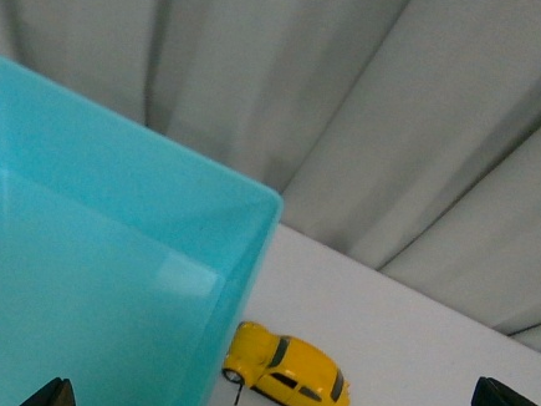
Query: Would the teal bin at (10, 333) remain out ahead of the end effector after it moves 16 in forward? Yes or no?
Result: no
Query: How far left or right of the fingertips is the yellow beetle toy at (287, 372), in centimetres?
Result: 3.9 cm right
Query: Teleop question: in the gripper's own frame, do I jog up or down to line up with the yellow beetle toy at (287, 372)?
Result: down
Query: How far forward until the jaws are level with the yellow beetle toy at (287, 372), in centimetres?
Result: around 19.6 cm
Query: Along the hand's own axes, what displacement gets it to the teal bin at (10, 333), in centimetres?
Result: 15.5 cm left; 13.6 cm down; 20.1 cm forward
